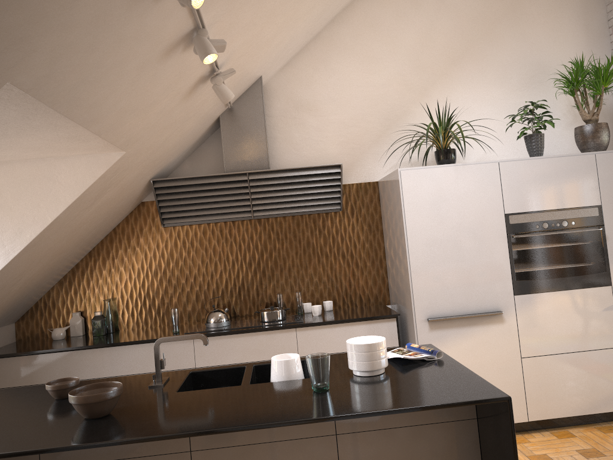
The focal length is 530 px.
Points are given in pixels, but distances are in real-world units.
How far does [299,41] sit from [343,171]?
1.16 metres

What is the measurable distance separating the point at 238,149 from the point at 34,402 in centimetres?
242

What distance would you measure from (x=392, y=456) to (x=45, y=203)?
8.11 feet

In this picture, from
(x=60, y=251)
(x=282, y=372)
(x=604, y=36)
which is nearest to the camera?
(x=282, y=372)

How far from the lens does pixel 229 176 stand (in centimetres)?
427

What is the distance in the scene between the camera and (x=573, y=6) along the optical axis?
4.86m

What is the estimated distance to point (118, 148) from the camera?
317 cm

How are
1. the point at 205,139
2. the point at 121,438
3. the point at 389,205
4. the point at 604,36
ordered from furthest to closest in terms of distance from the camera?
1. the point at 604,36
2. the point at 205,139
3. the point at 389,205
4. the point at 121,438

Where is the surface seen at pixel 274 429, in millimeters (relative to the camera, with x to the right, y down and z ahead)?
(-132, 918, 2191)

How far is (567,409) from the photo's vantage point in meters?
3.83

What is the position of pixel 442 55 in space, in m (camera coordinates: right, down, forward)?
(1.22, -1.37, 4.77)

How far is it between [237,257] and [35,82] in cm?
275

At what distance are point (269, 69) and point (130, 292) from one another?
7.25ft

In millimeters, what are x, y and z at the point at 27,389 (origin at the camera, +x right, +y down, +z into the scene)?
(-1420, 928, 2703)

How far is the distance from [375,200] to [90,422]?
3.10 meters

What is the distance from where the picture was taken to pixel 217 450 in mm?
2174

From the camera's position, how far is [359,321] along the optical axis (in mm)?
3992

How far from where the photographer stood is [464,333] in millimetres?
3824

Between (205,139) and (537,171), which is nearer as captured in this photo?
(537,171)

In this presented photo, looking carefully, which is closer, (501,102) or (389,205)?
(389,205)

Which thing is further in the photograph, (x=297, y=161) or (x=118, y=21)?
(x=297, y=161)

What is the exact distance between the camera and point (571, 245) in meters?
3.91

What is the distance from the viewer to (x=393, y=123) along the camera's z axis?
4703 millimetres
